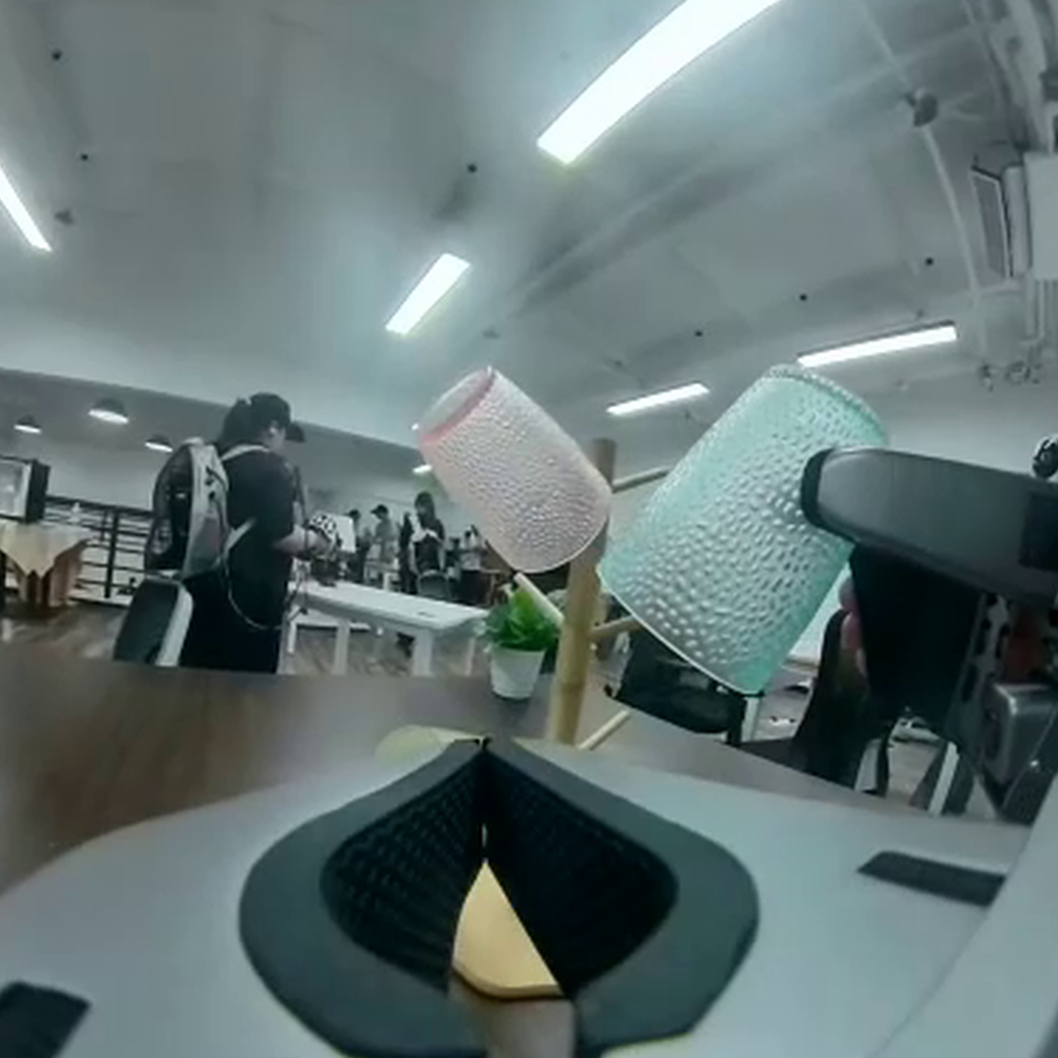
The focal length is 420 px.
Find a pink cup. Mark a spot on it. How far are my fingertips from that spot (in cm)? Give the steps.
Where the fingertips would meet: pixel (500, 732), depth ≈ 11.0 cm
Pink cup: pixel (512, 466), depth ≈ 20.1 cm
Forward = object depth - fingertip depth = 20.1 - 11.0 = 9.1 cm
Right of the fingertips ≈ 1.1 cm
Down from the fingertips ≈ -8.7 cm
Distance = √(forward² + right² + down²) = √(9.1² + 1.1² + (-8.7)²) = 12.6 cm
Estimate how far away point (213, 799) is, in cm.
32.5
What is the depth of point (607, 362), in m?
4.67
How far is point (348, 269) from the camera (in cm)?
367.1
